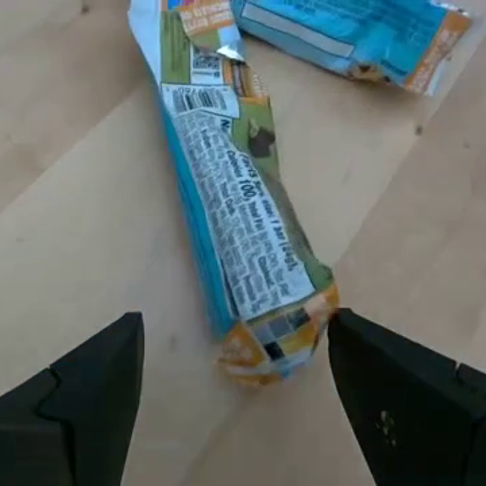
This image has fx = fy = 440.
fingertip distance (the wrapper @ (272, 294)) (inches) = 0.5
